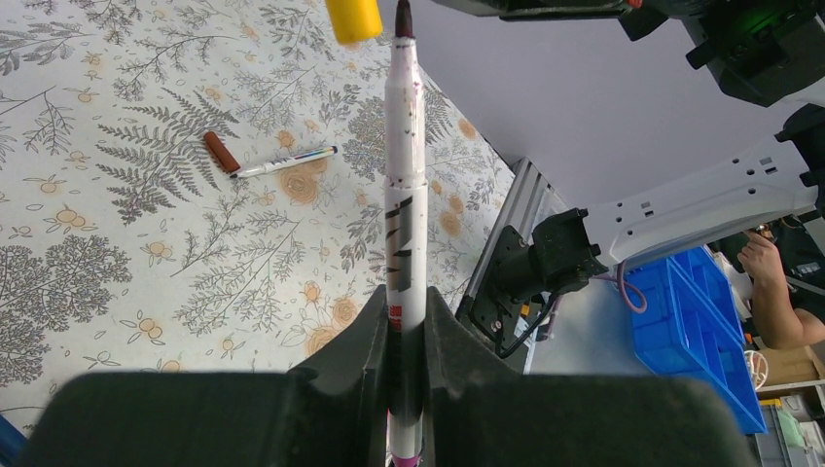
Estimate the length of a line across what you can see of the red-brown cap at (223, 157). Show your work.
Actual span ≈ 4.3 cm
Edges: (205, 134), (233, 171)
Apparent span = √((233 - 205)² + (171 - 134)²) = 46 px
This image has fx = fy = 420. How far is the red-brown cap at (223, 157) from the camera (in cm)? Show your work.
Distance = focal length · actual span / apparent span = 420 · 4.3 / 46 = 39.3 cm
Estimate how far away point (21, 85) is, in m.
0.31
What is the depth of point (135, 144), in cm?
34.6
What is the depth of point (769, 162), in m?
0.39
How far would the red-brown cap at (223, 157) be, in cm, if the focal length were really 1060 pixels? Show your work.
Distance = focal length · actual span / apparent span = 1060 · 4.3 / 46 = 99.1 cm
